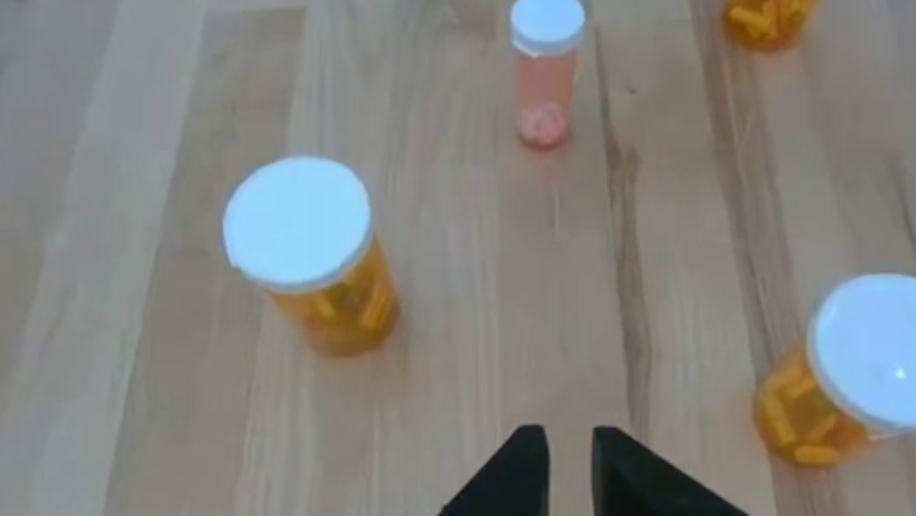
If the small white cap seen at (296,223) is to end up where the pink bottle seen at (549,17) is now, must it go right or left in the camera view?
right
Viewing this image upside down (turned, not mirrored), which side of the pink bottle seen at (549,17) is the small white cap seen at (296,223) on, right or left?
right
